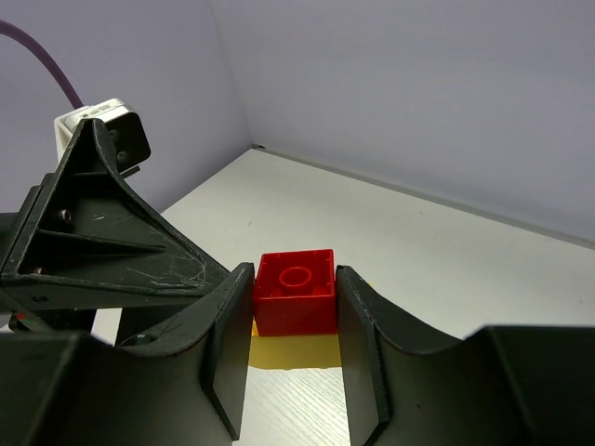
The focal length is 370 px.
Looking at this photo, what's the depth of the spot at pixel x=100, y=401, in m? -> That's 0.04 meters.
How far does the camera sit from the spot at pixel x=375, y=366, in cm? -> The camera is 7 centimeters from the spot at pixel x=375, y=366.
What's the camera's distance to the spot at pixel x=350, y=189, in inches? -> About 26 inches from the camera.
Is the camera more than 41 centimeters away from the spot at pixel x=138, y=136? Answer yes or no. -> no
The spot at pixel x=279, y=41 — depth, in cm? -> About 65 centimeters from the camera.
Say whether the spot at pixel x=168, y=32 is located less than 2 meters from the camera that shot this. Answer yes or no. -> yes
